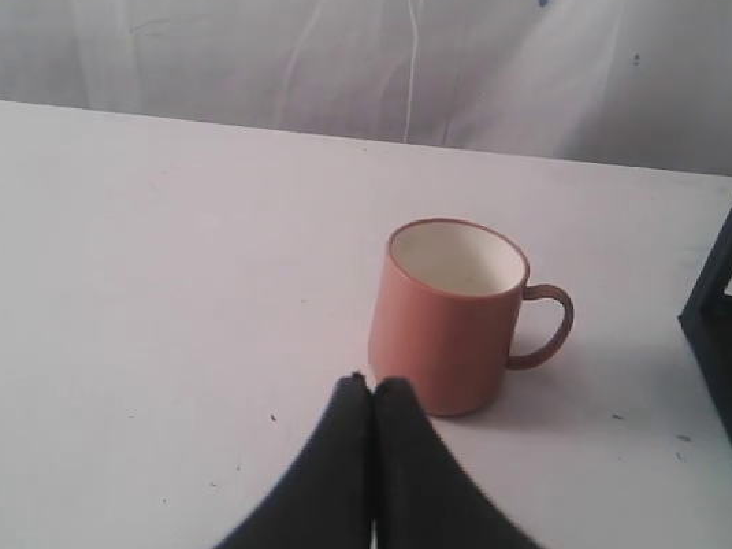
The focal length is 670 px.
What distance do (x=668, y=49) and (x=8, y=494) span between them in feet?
2.37

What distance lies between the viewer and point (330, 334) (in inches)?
17.54

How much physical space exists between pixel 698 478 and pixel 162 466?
0.29 metres

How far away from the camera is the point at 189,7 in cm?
71.7

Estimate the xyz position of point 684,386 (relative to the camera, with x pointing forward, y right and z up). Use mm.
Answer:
(450, 209, -73)

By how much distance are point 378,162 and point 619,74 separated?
29.6 centimetres

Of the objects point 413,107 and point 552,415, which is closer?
point 552,415

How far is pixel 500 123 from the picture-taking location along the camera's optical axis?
78.6 centimetres

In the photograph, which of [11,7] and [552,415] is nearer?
[552,415]

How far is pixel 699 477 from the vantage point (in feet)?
1.27

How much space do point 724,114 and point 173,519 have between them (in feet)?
2.38

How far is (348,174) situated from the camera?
0.64m

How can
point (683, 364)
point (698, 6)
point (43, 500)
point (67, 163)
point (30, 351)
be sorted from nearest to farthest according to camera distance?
point (43, 500)
point (30, 351)
point (683, 364)
point (67, 163)
point (698, 6)

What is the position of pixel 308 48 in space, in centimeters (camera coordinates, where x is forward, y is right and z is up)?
(74.1, -6.4, 25.1)

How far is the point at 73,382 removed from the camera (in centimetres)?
38.5

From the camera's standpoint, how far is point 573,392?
43.1 cm

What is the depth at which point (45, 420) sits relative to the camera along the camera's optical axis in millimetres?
361

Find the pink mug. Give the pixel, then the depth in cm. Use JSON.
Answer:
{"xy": [449, 312], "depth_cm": 35.0}
